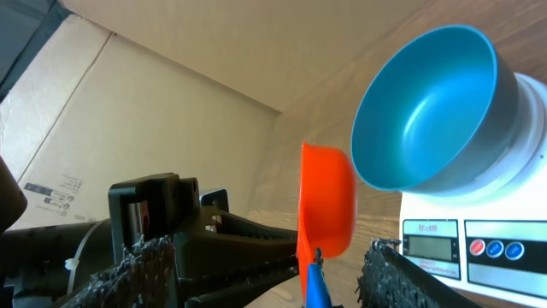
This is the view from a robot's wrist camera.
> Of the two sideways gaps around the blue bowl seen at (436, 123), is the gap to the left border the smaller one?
no
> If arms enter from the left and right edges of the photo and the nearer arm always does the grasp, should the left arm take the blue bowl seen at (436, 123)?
no
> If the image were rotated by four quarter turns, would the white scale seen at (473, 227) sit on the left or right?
right
